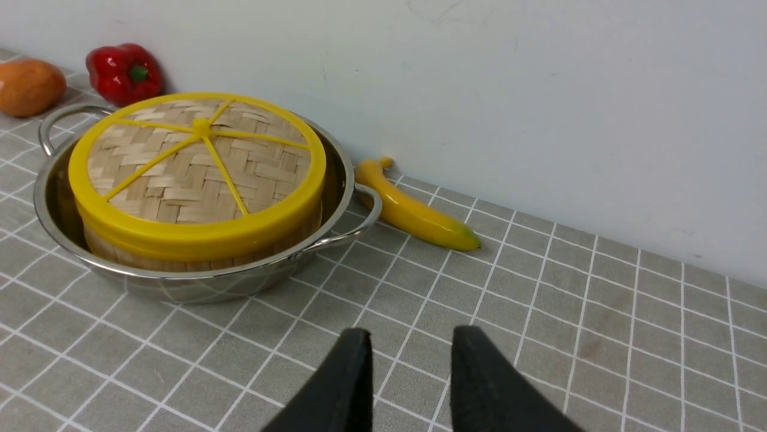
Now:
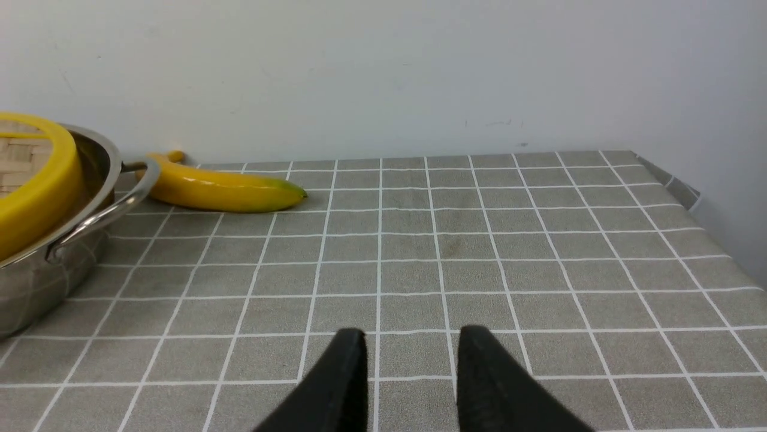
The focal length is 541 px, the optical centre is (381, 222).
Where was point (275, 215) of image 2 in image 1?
[450, 252]
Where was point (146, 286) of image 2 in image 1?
[341, 286]
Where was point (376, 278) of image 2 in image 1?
[515, 352]
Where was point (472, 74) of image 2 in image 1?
[673, 186]
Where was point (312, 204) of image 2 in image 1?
[482, 253]
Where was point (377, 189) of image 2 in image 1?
[542, 258]
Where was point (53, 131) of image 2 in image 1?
[312, 142]
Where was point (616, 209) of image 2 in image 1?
[760, 367]
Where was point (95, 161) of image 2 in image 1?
[334, 173]
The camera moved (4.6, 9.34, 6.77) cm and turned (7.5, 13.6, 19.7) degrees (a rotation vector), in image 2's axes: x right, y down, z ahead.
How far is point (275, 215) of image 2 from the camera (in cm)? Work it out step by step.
In image 1: (450, 252)
Lens distortion: small
With the camera's turn undone = (450, 252) rotated by (-7.5, -13.6, -19.7) degrees = (342, 319)
Shift in y = 319 − 215 = 104 px
Pixels from centre = 319 − 222 = 97 px
Depth = (focal length × move down − pixels from centre × move ahead) / shift = (541 × 9.34 − 97 × 6.77) / 104 = (5052.94 − 656.69) / 104 = 4396.25 / 104 = 42.3 cm
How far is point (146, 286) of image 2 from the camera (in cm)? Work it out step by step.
In image 1: (341, 286)
Lens distortion: small
With the camera's turn undone = (341, 286) rotated by (-7.5, -13.6, -19.7) degrees = (246, 396)
Shift in y = 396 − 286 = 110 px
Pixels from centre = 396 − 222 = 174 px
Depth = (focal length × move down − pixels from centre × move ahead) / shift = (541 × 9.34 − 174 × 6.77) / 110 = (5052.94 − 1177.98) / 110 = 3874.96 / 110 = 35.2 cm
